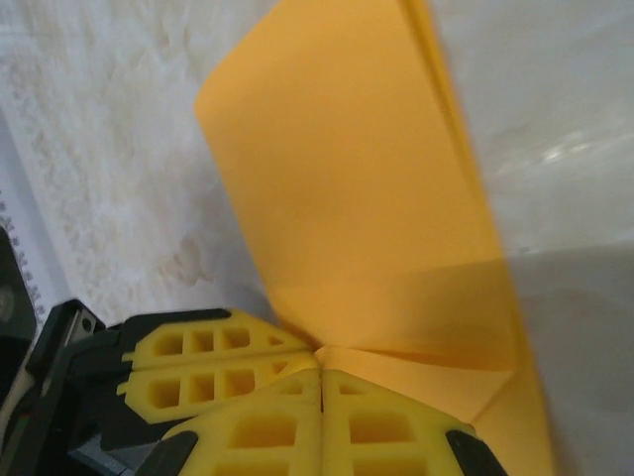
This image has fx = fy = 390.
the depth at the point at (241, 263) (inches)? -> 6.8 inches
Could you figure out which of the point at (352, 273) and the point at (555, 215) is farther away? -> the point at (352, 273)
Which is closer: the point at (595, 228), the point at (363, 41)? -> the point at (595, 228)
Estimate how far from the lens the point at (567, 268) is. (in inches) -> 3.0 inches
